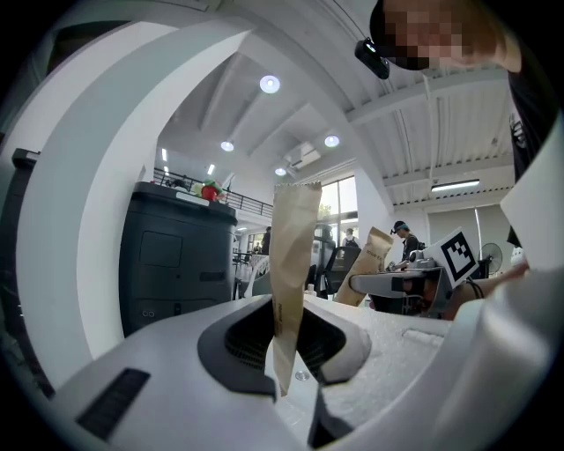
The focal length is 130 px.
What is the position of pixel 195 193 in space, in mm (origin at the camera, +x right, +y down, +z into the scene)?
(-394, -151, 538)

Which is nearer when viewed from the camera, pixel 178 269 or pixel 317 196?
pixel 317 196

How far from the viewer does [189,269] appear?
1.524 ft

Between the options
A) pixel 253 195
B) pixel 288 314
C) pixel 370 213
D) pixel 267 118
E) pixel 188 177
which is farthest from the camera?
pixel 253 195

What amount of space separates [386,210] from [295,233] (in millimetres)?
5390

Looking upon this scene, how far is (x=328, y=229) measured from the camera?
1.358 meters

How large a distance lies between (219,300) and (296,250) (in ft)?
2.129

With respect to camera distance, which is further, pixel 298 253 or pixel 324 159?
pixel 324 159

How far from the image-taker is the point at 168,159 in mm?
4237

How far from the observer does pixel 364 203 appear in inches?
179.62

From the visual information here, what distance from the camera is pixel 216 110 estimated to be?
11.529 ft

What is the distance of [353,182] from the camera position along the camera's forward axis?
16.851 ft

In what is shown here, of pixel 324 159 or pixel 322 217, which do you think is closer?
pixel 324 159

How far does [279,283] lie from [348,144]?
2.155 meters

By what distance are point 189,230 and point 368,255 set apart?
1.946 ft

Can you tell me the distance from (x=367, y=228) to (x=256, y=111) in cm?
573.2

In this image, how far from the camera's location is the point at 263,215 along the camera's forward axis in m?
6.866

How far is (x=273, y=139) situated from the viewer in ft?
15.908

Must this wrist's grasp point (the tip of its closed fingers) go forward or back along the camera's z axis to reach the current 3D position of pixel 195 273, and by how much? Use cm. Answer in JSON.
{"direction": "forward", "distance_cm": 36.7}

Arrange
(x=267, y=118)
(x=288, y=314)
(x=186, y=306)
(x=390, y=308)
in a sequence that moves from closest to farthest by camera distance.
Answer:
1. (x=288, y=314)
2. (x=390, y=308)
3. (x=186, y=306)
4. (x=267, y=118)

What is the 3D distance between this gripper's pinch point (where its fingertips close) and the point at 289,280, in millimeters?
42

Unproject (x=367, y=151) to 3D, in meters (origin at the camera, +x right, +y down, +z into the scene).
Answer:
(1.358, -1.182, 1.704)

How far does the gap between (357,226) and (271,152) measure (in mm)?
4831

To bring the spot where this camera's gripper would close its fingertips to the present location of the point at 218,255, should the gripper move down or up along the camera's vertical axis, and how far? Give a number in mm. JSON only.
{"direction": "down", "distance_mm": 79}

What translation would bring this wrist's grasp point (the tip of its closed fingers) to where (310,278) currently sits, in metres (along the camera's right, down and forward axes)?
(0.293, 0.487, 1.182)

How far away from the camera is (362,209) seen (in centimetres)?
460.6

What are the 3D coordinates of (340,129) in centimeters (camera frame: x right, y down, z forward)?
(75.1, -122.2, 138.4)
